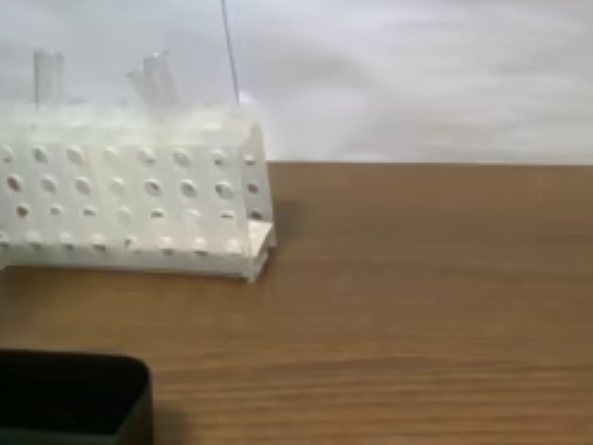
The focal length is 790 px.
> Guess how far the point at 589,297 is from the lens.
43.8 cm.
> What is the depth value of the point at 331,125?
63.4 cm.
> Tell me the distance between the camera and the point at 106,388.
35.8 cm.
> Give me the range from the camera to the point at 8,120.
51.3 cm.
